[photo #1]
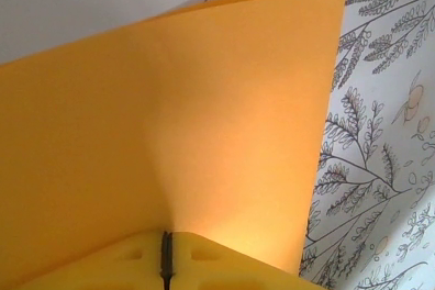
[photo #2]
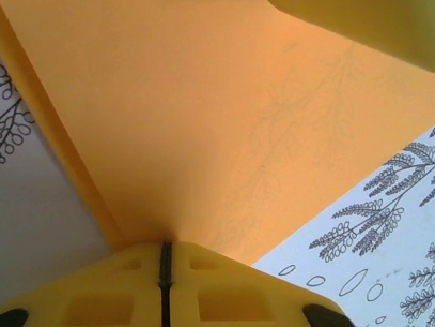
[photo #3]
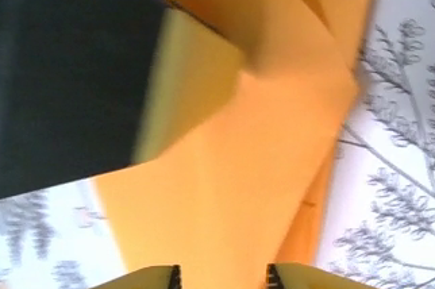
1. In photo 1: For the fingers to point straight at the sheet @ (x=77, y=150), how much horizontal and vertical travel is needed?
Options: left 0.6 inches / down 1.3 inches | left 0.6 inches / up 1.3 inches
left 0.6 inches / up 1.3 inches
